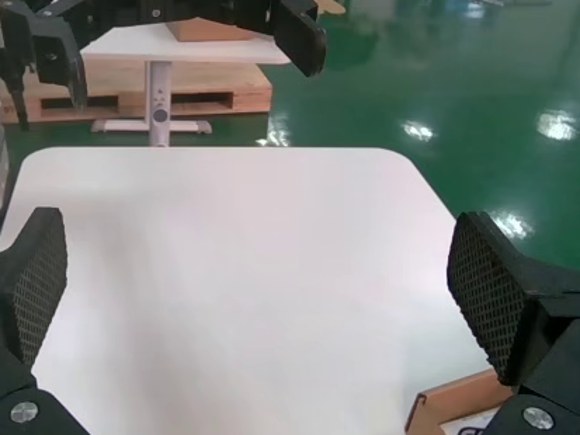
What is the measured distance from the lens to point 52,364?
1.883 ft

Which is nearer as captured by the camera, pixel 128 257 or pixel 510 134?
pixel 128 257

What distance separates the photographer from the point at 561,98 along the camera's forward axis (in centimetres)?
286.2

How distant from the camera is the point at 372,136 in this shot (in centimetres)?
249.6

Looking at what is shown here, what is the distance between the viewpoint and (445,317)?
0.674 metres

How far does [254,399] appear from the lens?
56.9cm

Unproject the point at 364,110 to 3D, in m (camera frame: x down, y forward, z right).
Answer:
(-0.468, 2.693, 0.314)

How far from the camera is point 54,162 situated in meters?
0.873

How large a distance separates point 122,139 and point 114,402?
1.802 meters

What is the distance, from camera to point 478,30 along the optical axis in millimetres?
3563

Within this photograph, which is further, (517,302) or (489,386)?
(489,386)

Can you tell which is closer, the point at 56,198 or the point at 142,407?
the point at 142,407

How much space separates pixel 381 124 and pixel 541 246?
34.08 inches

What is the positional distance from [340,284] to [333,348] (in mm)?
96

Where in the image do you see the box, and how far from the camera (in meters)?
[454, 413], 0.538 meters

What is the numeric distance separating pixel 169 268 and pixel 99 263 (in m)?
0.084

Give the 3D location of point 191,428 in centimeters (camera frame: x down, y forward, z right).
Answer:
(18.5, 53.7, -8.7)

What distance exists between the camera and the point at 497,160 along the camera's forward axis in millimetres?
2391
